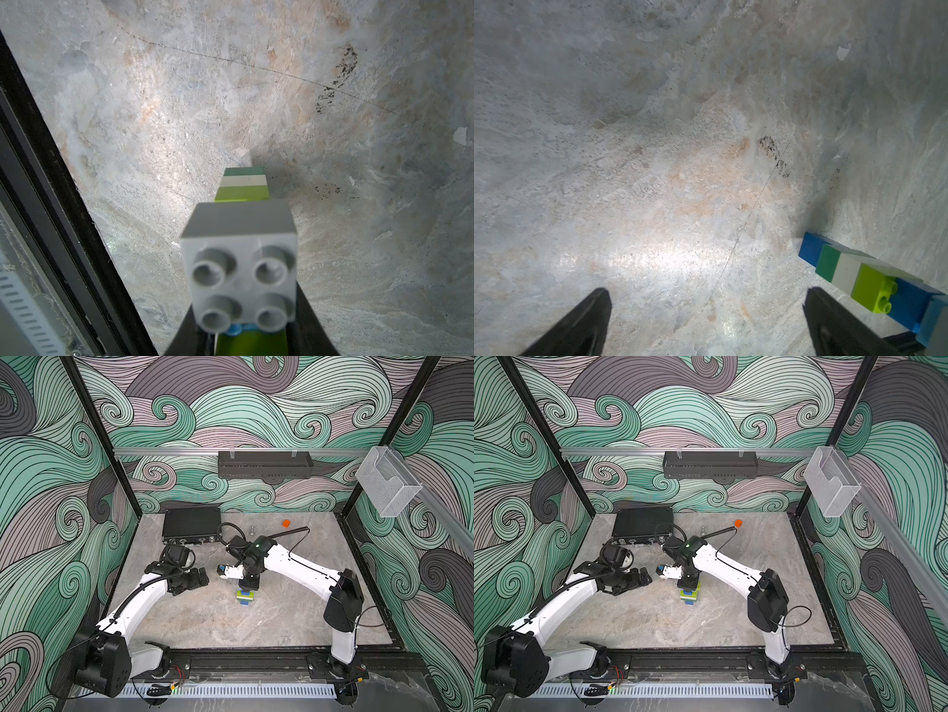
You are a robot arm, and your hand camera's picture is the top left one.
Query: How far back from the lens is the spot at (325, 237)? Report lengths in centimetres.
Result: 22.8
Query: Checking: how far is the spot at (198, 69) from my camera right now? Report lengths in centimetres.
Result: 17.9
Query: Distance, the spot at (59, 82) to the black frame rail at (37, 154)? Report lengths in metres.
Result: 0.072
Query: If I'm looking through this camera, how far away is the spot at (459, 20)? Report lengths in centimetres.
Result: 15.5
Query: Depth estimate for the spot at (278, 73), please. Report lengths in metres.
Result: 0.176
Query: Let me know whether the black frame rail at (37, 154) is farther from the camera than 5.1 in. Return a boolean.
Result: true
